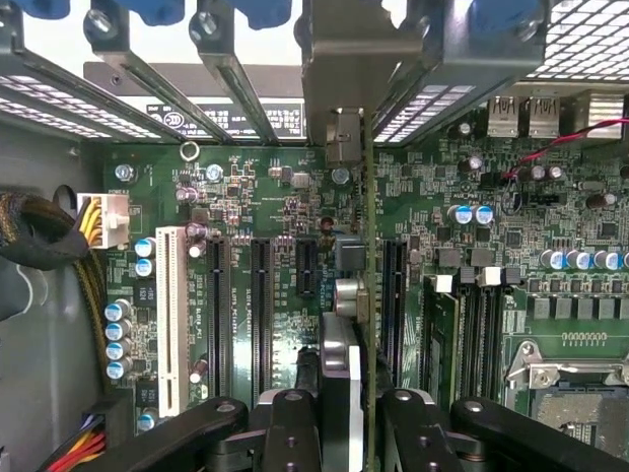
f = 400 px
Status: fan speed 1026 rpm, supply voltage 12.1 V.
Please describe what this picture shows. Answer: The picture shows the inside of a computer case, with a black gripper holding an upright card above a green circuit board fitted with slots, capacitors and cables.
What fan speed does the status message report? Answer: 1026 rpm
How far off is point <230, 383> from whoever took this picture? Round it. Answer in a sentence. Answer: Point <230, 383> sits about 0.19 meters away.
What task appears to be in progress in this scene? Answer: A gripper appears to be inserting or removing an expansion card inside a computer.
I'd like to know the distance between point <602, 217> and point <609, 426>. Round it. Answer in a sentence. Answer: That's roughly 0.10 meters.
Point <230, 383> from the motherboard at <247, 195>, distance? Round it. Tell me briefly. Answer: approx 0.09 meters
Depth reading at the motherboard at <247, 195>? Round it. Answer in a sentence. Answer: That's 0.19 meters.
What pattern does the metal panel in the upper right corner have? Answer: A grid of perforations
